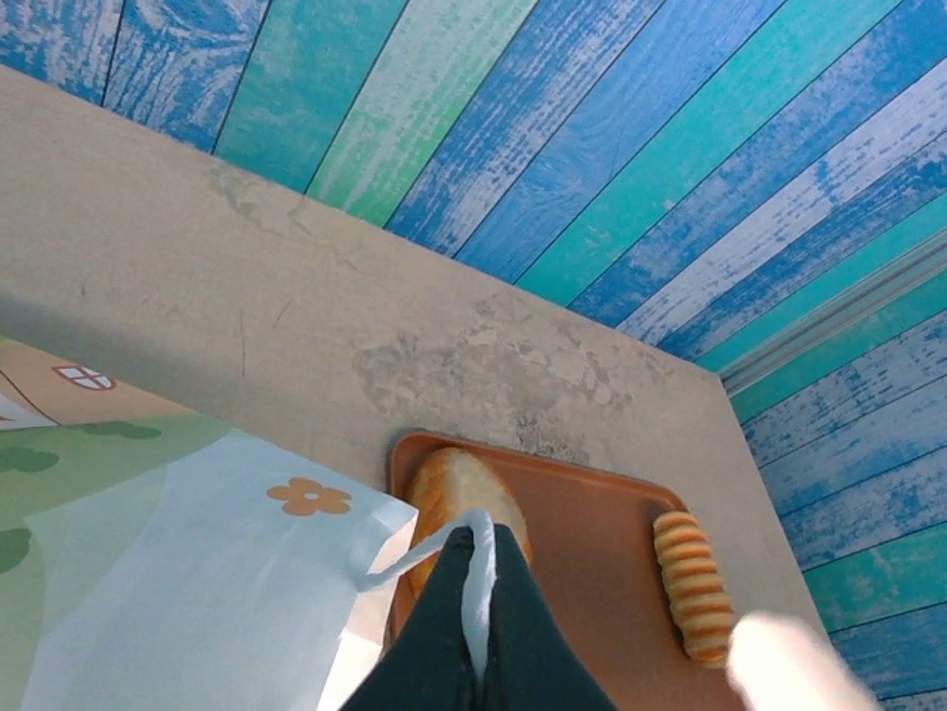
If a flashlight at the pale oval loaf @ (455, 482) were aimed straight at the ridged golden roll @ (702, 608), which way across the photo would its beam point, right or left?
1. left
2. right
2
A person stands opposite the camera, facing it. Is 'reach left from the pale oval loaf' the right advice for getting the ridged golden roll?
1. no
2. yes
2
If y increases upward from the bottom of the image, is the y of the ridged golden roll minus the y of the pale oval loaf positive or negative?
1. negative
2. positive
1
